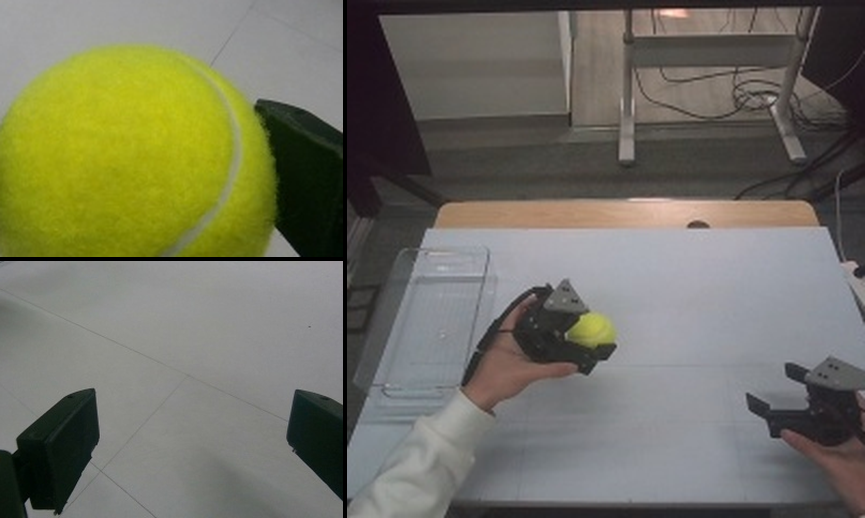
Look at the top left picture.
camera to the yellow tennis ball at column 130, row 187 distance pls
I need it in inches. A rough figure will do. Roughly 3 in.
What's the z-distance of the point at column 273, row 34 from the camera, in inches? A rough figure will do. The point at column 273, row 34 sits about 11 in away.
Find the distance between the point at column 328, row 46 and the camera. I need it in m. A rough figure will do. Close to 0.29 m.
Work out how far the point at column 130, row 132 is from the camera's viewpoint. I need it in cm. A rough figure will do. Roughly 8 cm from the viewpoint.
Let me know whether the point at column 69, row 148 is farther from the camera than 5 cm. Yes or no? Yes
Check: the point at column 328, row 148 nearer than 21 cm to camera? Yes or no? Yes
